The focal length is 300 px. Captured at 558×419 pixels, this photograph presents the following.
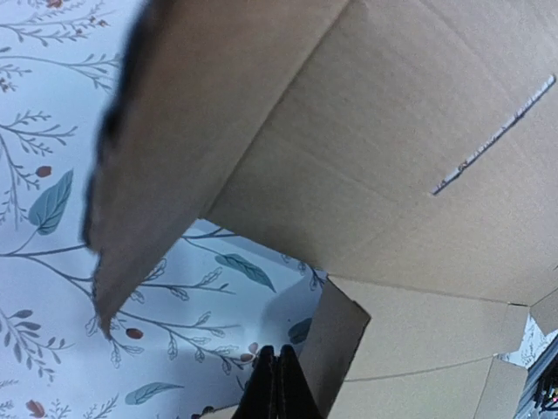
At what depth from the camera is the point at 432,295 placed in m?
0.181

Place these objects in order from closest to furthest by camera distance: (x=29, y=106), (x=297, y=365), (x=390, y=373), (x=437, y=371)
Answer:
1. (x=297, y=365)
2. (x=29, y=106)
3. (x=390, y=373)
4. (x=437, y=371)

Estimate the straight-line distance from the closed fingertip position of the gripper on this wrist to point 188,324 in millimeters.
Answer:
57

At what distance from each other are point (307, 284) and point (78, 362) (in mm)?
126

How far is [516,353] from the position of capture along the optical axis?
0.836 feet

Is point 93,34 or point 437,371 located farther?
point 437,371

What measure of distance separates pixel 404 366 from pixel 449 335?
0.055 meters

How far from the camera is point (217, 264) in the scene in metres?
0.138

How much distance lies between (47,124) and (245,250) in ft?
0.387

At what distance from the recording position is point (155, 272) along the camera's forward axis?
0.419 feet

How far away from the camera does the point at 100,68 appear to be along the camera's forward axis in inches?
4.76

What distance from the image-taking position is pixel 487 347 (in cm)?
22.2

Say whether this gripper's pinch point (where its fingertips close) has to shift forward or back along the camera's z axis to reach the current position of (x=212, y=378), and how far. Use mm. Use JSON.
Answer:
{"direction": "forward", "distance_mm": 40}

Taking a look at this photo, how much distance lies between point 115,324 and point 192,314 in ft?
0.125

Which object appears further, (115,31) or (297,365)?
(115,31)

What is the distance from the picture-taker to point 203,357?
132 mm

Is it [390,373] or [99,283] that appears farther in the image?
[390,373]

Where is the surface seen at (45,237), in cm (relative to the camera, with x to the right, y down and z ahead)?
(-10.7, 1.5, 10.9)

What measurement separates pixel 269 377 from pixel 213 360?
0.247ft

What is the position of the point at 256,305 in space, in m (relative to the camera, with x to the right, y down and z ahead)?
(-0.010, 0.050, 0.144)

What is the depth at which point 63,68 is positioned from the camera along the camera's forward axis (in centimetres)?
11.3

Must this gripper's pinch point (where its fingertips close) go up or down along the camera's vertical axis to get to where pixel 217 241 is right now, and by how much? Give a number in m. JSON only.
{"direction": "up", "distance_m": 0.036}

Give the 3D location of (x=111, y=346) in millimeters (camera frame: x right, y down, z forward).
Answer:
(-79, 67, 116)

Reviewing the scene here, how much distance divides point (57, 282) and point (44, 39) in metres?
0.126

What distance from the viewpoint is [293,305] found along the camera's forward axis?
0.151 m

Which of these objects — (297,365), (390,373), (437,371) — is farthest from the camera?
(437,371)

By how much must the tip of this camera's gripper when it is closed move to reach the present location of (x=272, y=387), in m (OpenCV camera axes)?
(-0.001, -0.005, -0.024)
